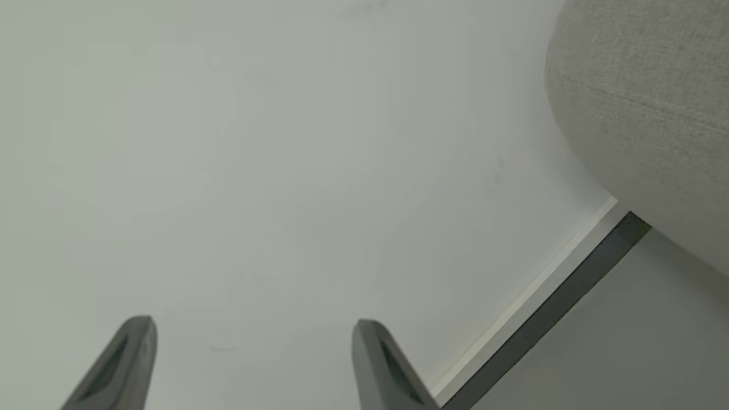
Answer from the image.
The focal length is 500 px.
> For the log: distance between the point at x=480, y=225 and the point at x=452, y=118, in centimetres? Number only.
13.6
> Which of these two is further from the camera: the point at x=697, y=77, the point at x=658, y=202?
point at x=658, y=202
> The point at x=46, y=181 and the point at x=658, y=202: distance, in centimetres? Number only.
55.3
